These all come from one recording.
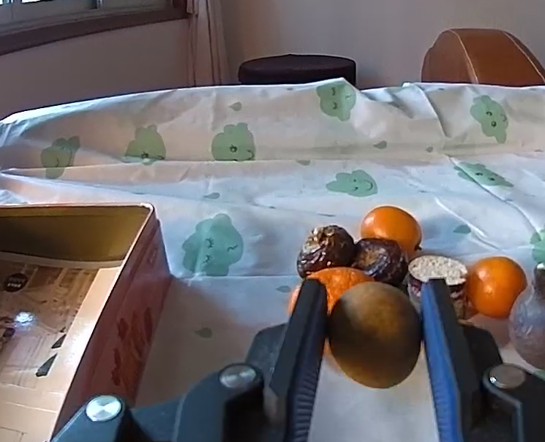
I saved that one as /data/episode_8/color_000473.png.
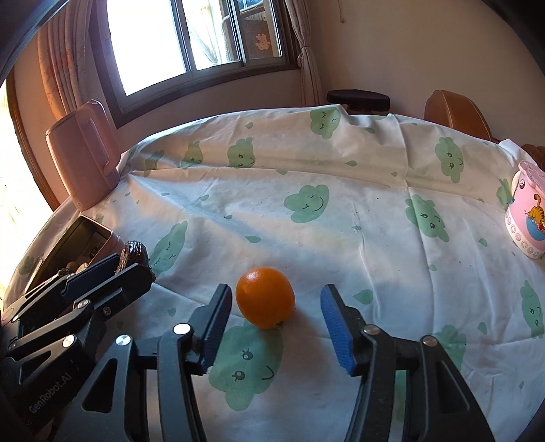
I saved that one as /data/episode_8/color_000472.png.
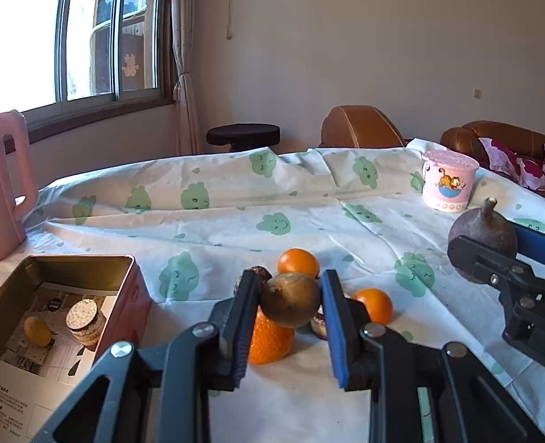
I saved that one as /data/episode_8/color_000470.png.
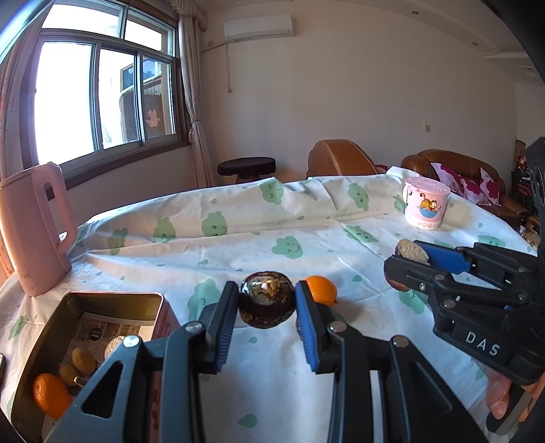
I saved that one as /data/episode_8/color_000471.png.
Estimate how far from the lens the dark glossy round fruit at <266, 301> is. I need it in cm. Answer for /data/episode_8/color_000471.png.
11.0 centimeters

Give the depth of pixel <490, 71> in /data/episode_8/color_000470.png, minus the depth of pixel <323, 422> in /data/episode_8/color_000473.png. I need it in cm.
164.5 centimeters

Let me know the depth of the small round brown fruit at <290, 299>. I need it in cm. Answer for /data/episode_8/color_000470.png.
10.9 centimeters

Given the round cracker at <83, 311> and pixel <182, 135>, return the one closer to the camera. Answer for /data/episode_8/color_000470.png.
the round cracker at <83, 311>

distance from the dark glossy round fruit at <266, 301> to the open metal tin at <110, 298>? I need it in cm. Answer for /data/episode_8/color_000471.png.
17.4 centimeters

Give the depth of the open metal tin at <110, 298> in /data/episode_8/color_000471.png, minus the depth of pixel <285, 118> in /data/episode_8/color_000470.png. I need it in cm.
-223.5 centimeters

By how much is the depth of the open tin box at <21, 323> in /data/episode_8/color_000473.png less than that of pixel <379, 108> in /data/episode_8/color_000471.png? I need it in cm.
179.4 centimeters

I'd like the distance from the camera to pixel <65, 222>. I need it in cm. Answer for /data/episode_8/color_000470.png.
33.9 centimeters

